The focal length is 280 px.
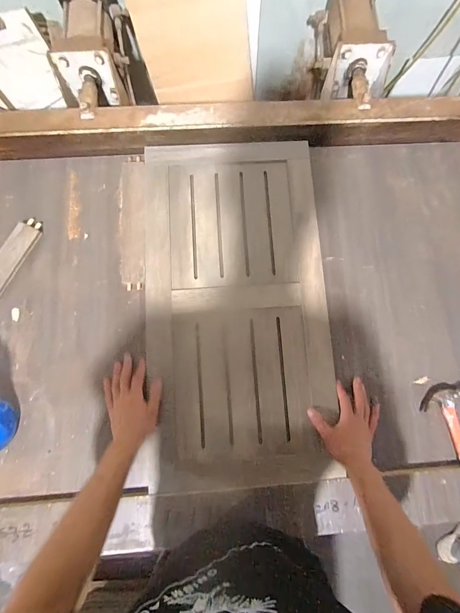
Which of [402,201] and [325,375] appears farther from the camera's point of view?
[402,201]

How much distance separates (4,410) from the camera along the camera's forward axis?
55.2 cm

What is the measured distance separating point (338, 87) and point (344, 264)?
0.523 meters

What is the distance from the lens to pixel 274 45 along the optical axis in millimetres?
860

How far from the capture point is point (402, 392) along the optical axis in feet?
1.904

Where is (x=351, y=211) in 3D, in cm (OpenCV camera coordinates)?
(28.6, -22.3, 64.4)

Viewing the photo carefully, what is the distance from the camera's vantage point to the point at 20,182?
2.180 ft

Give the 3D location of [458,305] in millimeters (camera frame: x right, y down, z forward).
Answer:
(531, -1, 620)

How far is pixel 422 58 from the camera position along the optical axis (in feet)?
2.939

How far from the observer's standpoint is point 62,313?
2.001 feet

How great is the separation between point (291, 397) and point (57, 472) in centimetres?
48.9

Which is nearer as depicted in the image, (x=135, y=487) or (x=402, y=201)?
(x=135, y=487)

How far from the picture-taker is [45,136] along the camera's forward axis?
0.678 meters

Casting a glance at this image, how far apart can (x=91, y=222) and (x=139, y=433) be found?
479mm

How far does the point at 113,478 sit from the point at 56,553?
0.345 feet

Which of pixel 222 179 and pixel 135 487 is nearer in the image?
pixel 135 487

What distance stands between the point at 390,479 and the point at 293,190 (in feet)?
2.073

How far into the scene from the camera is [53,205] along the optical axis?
66.3 centimetres

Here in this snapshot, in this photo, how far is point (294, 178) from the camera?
0.641 metres

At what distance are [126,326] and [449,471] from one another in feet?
2.383

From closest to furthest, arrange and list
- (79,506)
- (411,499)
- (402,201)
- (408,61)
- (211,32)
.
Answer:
(79,506), (411,499), (402,201), (211,32), (408,61)

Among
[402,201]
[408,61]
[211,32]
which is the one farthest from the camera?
[408,61]

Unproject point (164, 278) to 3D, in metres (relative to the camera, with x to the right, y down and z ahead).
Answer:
(-0.142, -0.060, 0.613)
